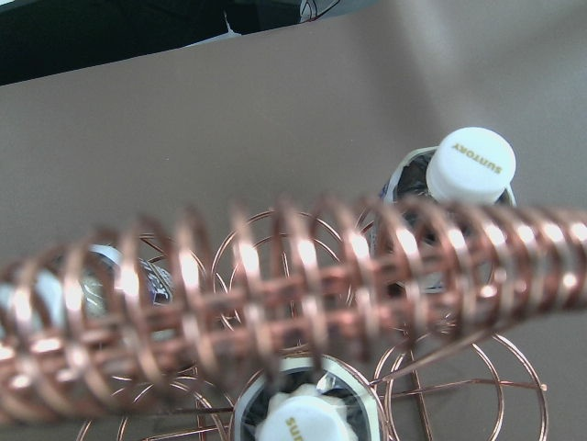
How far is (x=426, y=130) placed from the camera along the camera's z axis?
0.411 meters

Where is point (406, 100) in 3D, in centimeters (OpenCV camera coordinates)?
(11.1, -12.1, 42.2)

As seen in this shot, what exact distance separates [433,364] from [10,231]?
1.294 ft

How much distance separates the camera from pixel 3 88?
1.464ft

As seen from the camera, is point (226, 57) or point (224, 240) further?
point (226, 57)

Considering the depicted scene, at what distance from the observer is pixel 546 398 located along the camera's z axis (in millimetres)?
335

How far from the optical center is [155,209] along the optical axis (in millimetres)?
397

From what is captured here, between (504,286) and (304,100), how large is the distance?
0.318 meters

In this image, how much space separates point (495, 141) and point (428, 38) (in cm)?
31.9

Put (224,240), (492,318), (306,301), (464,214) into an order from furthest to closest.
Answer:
1. (224,240)
2. (464,214)
3. (492,318)
4. (306,301)

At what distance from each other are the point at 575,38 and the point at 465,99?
141mm

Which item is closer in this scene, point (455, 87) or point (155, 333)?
point (155, 333)

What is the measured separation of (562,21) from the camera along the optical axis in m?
0.444

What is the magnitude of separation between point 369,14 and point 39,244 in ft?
1.317

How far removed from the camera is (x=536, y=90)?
42.0 centimetres

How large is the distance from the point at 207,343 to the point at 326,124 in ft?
1.058

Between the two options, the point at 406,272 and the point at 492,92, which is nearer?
the point at 406,272

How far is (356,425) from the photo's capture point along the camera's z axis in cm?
17.9

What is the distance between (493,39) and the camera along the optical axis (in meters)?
0.440

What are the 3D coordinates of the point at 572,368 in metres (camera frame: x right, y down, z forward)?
(0.224, 0.117, 0.341)

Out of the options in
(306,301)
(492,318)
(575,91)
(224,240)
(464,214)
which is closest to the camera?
(306,301)

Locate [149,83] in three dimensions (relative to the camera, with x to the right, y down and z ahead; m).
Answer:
(-0.148, -0.144, 0.439)

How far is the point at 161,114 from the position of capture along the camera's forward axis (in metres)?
0.428
